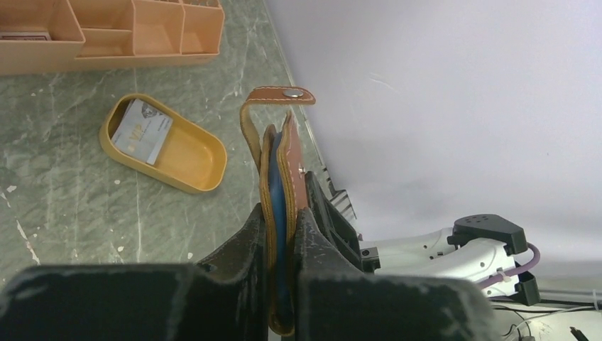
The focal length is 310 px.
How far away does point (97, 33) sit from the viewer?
1.333 feet

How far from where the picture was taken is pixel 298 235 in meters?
0.101

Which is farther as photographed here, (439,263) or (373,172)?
(373,172)

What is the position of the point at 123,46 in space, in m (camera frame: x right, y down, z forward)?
(-0.261, -0.186, 0.450)

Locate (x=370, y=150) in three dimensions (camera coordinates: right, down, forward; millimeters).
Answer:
(181, -57, 792)

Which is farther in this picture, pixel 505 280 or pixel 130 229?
pixel 130 229

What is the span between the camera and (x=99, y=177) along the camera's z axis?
423mm

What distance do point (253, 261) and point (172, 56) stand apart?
0.513 m

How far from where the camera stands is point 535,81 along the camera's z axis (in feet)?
1.831

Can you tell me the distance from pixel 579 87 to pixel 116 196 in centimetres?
77.8

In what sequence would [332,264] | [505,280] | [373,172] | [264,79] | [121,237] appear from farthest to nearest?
[373,172]
[264,79]
[121,237]
[505,280]
[332,264]

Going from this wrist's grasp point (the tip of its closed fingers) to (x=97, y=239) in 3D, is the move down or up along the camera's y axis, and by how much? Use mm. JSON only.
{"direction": "down", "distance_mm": 72}

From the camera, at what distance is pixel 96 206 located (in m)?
0.415

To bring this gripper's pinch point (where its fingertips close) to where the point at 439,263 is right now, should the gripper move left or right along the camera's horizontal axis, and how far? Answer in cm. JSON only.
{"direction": "right", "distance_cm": 17.9}

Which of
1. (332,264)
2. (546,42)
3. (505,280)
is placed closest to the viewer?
(332,264)

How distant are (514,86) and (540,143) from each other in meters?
0.123

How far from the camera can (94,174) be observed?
0.419 meters

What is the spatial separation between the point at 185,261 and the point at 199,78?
1.095ft

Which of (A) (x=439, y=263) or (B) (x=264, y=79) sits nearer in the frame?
(A) (x=439, y=263)

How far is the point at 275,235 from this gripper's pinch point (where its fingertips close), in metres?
0.050

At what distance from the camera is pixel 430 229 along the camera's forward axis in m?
0.771

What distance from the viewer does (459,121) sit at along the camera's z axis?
2.134 feet

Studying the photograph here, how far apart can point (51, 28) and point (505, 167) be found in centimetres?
80.1

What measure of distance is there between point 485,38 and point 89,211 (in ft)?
2.383

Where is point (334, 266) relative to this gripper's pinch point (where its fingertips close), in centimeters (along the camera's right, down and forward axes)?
(1.5, 0.6, -7.3)

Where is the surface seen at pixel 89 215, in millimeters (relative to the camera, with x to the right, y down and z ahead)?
(-283, 58, 406)

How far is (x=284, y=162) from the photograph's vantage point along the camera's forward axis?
0.123 meters
